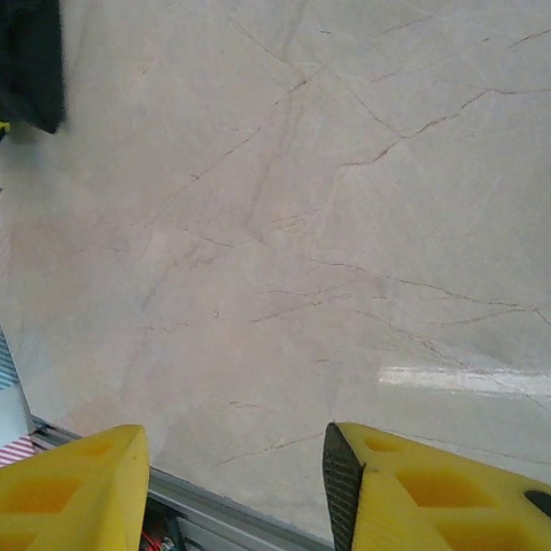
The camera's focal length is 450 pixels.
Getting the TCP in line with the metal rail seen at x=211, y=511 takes 1.7 cm left and 28.2 cm down.
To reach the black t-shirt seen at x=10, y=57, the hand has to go left.
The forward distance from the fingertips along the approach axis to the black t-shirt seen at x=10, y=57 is 32.6 cm.
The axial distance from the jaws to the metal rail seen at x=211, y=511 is 19.2 cm.
